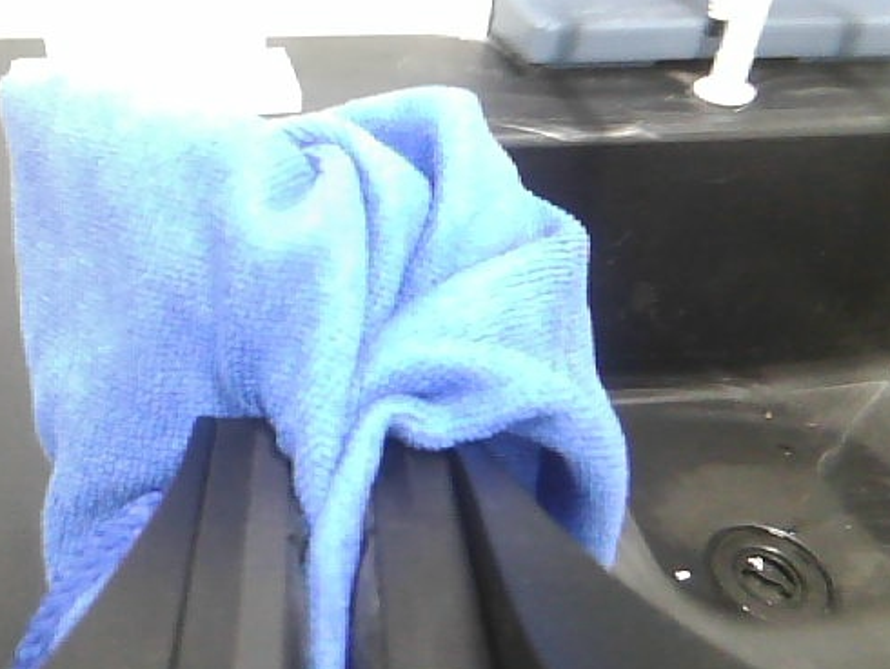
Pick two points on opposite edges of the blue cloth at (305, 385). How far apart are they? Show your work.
Actual size ≈ 7.9 cm
Edge pixels: (31, 385), (602, 385)
Apparent size = 602 - 31 = 571 px
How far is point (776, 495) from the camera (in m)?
0.753
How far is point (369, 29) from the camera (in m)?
0.828
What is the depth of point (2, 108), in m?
0.136
